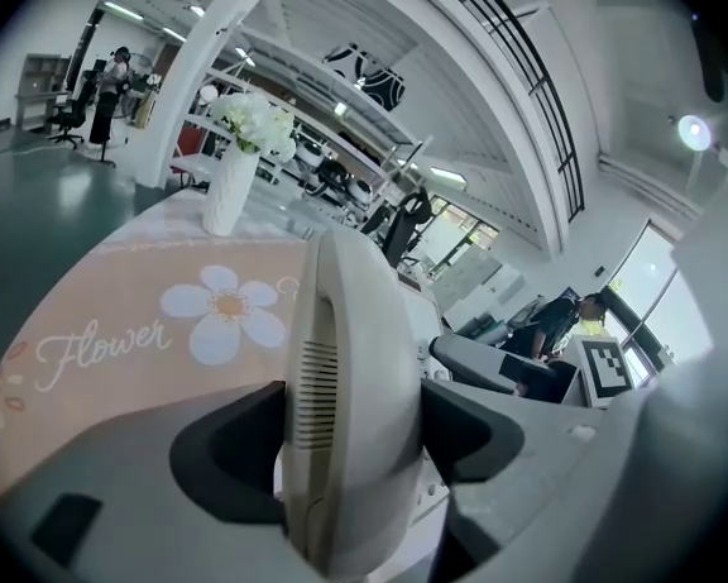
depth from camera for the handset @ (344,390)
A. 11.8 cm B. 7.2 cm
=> B
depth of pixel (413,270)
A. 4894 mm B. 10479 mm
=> A
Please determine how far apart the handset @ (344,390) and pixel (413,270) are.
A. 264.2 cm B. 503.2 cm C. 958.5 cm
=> B
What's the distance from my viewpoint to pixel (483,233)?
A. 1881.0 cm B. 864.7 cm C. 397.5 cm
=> C
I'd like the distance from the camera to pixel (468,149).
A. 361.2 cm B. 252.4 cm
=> B
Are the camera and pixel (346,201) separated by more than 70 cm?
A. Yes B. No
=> A
